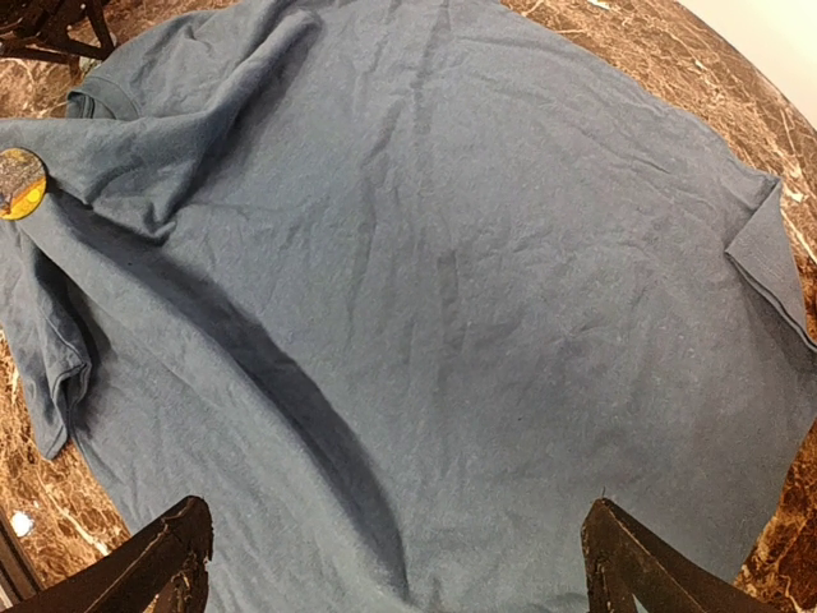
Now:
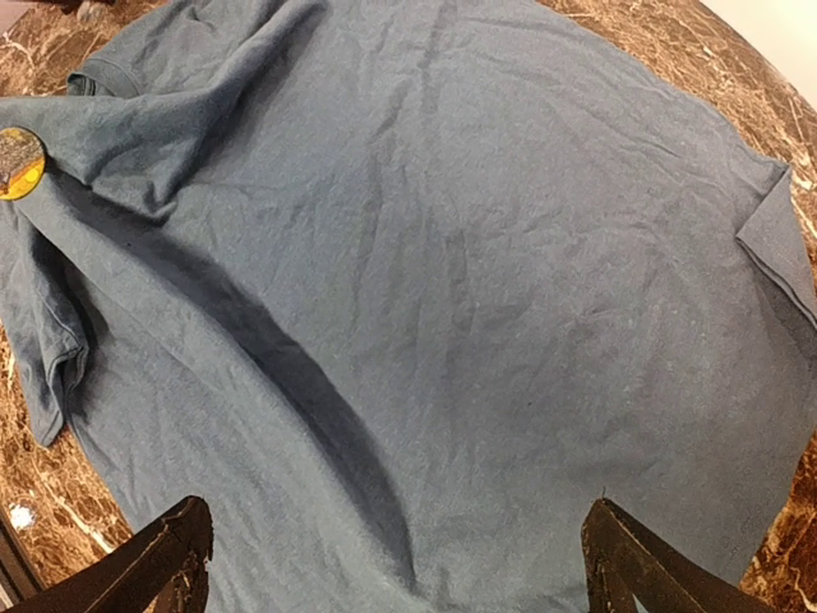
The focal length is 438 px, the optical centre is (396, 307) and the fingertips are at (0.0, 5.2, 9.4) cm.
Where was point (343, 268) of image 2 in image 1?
[338, 289]
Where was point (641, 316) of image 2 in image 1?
[630, 332]
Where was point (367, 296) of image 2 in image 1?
[361, 316]
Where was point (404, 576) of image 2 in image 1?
[397, 586]
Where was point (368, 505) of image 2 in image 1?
[363, 517]
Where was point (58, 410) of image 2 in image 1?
[62, 425]
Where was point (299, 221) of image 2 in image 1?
[295, 242]
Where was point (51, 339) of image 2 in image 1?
[55, 356]
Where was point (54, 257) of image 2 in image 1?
[56, 276]
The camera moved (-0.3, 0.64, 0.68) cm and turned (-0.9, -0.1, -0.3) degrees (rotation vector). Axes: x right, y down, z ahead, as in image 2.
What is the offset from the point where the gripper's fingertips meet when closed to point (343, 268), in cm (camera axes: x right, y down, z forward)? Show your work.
In image 1: (338, 289)
Lens distortion: small
Corrected for the turn = (338, 289) rotated by (0.9, 0.1, 0.3) degrees = (339, 282)
Shift in y = 282 - 268 = 14 px
Pixels from centre = 282 - 307 = -25 px
Depth = (focal length * move down - pixels from centre * move ahead) / shift = (438 * 0.64 - (-25) * 0.68) / 14 = (280.32 - (-17)) / 14 = 297.32 / 14 = 21.2 cm
Right of the camera = (x - centre x) * depth / focal length = (343 - 396) * 21.2 / 438 = -2.6 cm
Down from the camera = (y - centre y) * depth / focal length = (268 - 307) * 21.2 / 438 = -1.9 cm
Offset = (right, down, depth) - fingertips = (-2.6, -1.9, 21.2) - (0.0, 5.2, 9.4) = (-2.6, -7.1, 11.8) cm
Between the fingers? no
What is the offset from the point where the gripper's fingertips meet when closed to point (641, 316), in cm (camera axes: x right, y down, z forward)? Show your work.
In image 1: (630, 332)
Lens distortion: too large to triangulate
Depth by eye ≈ 20.7 cm
Right of the camera ≈ 13.0 cm
Down from the camera ≈ 0.5 cm
Offset = (right, down, depth) - fingertips = (13.0, 0.5, 20.7) - (0.0, 5.2, 9.4) = (13.0, -4.7, 11.3) cm
Between the fingers? no
